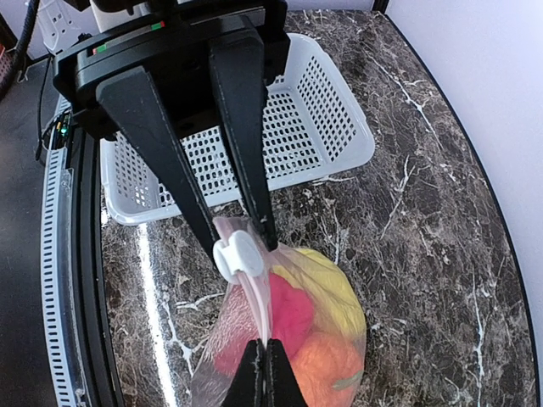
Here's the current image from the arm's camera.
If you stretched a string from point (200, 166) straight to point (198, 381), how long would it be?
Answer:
Roughly 0.318 m
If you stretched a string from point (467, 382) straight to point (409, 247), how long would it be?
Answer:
Roughly 0.260 m
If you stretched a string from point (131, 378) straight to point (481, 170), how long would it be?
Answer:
Roughly 0.730 m
